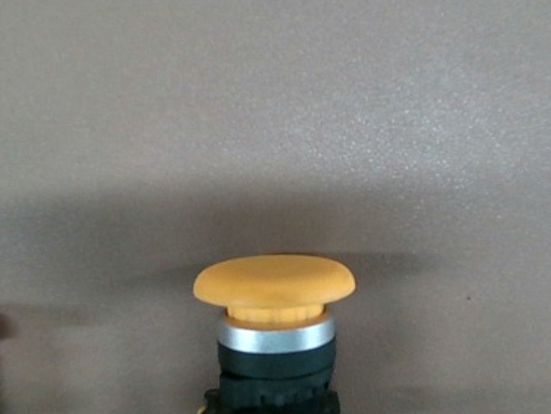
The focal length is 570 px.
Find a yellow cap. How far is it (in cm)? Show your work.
Pixel: (274, 289)
Edge pixels: (197, 296), (354, 285)
Apparent size = sqrt((354 - 197)^2 + (296 - 285)^2) = 157 px
True size: about 3.9 cm
Distance from the camera = focal length * true size / apparent size = 570 * 3.9 / 157 = 14.2 cm
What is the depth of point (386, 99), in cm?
15.5
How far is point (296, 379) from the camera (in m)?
0.14
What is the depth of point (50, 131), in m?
0.15
